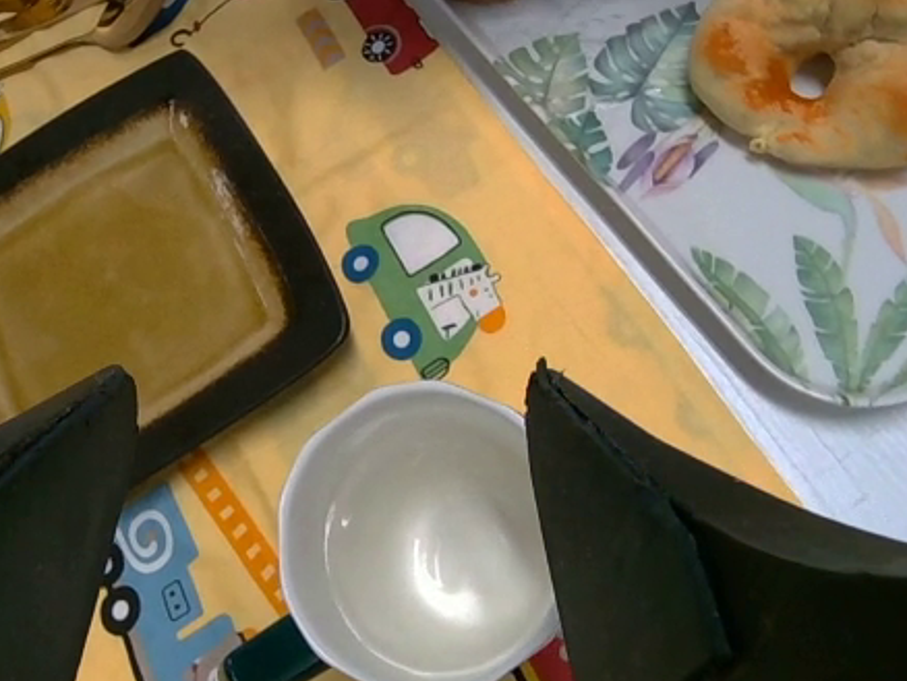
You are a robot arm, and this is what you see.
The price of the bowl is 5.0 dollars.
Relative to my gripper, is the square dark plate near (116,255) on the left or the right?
left

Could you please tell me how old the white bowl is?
Sorry, I can't tell.

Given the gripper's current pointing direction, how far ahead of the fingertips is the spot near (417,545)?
0.6 in

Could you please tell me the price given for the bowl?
The price given for the bowl is 5.0 dollars.

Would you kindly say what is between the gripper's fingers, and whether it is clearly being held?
A white bowl is between the fingers, but I can't tell for certain whether it is being gripped.

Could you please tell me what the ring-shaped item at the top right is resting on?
It is resting on the tray with the leaf print.

